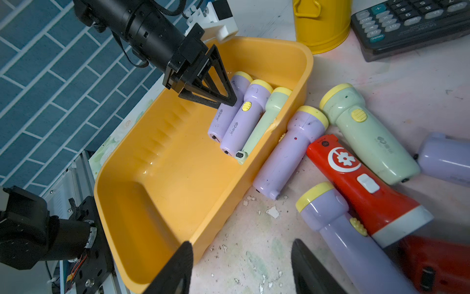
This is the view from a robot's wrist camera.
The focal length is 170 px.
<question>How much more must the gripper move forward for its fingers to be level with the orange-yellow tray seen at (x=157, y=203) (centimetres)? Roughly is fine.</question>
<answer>17</answer>
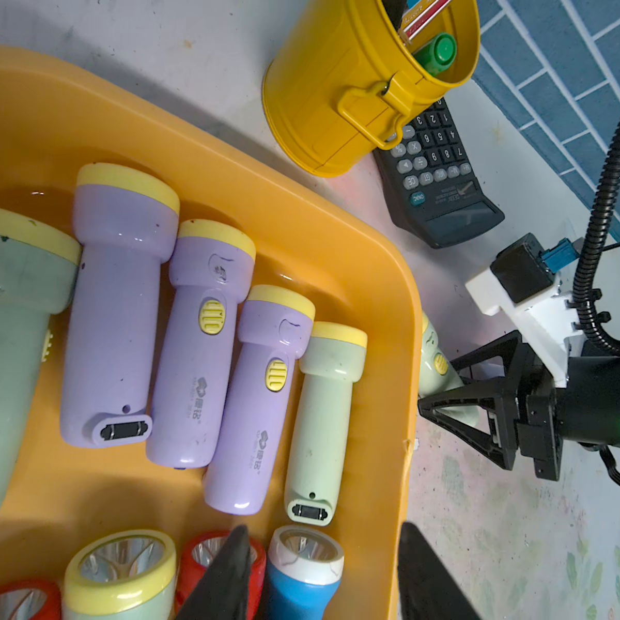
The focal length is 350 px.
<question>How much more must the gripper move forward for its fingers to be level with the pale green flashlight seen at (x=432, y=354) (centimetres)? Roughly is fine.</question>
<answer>18</answer>
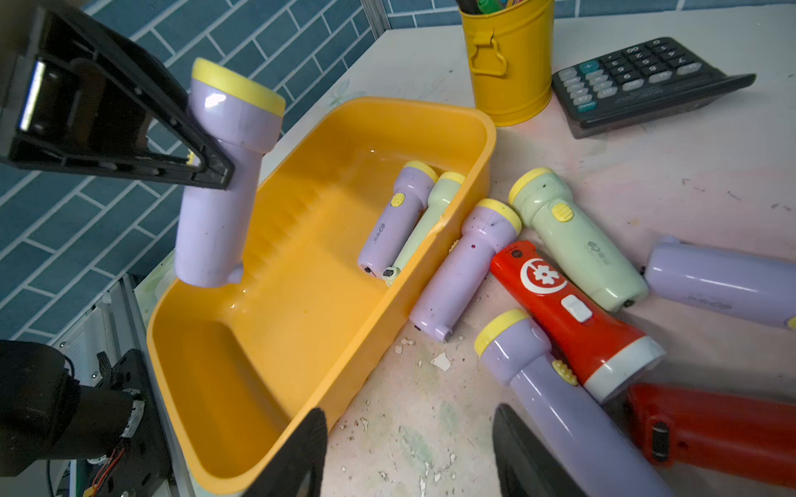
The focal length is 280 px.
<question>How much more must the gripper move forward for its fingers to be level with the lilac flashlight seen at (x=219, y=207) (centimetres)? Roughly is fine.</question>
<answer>10</answer>
